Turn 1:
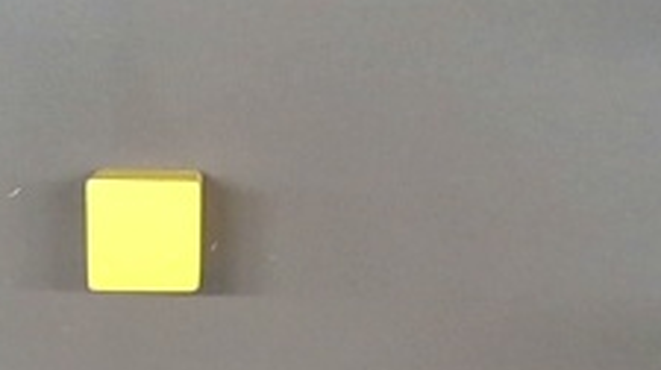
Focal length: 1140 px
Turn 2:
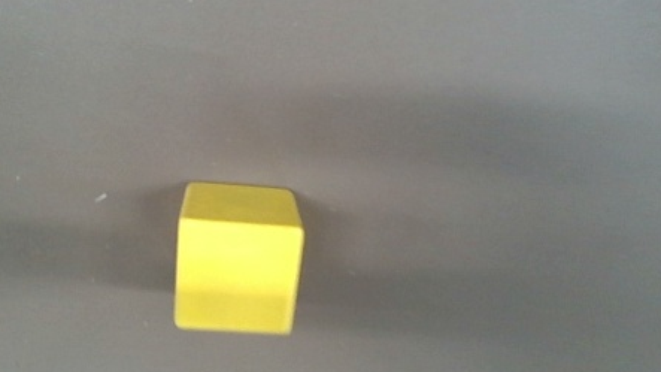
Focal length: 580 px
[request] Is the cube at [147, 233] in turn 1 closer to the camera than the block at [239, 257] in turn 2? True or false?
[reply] False
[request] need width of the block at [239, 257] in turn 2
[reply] 5.0 centimetres
